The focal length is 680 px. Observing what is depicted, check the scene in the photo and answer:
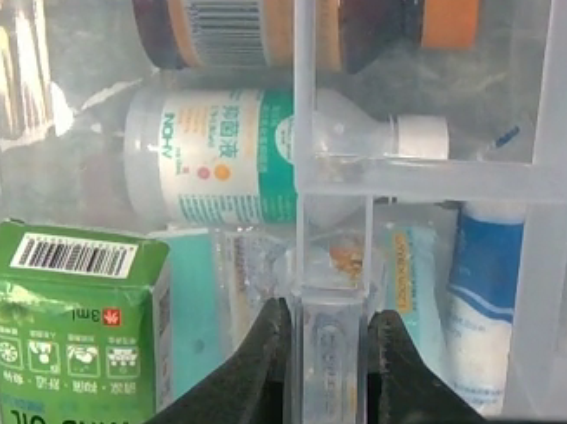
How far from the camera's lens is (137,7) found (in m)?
0.200

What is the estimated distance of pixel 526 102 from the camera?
234 mm

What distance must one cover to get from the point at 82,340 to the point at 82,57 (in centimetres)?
13.4

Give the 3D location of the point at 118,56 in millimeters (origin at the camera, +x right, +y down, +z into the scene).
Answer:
(-55, -52, 240)

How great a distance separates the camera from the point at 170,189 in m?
0.216

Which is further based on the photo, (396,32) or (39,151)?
(39,151)

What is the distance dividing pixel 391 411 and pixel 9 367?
0.089 meters

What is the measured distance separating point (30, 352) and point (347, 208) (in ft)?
0.243

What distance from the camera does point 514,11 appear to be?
22.4 centimetres

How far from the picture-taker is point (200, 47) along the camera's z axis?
8.10 inches

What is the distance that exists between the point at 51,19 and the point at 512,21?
15.4 centimetres

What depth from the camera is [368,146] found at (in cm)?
20.7

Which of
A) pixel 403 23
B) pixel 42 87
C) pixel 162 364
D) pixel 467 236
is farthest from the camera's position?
pixel 42 87

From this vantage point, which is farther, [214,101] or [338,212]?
[214,101]

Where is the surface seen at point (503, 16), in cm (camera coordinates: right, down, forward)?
(7.4, -6.6, 22.5)

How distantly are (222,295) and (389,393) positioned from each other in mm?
166

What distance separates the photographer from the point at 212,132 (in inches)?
8.24

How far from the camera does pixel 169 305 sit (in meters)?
0.148

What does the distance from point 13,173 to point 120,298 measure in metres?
0.147

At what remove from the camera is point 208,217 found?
22.2 cm

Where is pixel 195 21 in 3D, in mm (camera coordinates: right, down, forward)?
(-25, -54, 200)

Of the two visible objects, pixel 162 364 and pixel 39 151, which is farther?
pixel 39 151

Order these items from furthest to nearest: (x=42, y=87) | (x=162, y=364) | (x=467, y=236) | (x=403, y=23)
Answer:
(x=42, y=87) → (x=467, y=236) → (x=403, y=23) → (x=162, y=364)
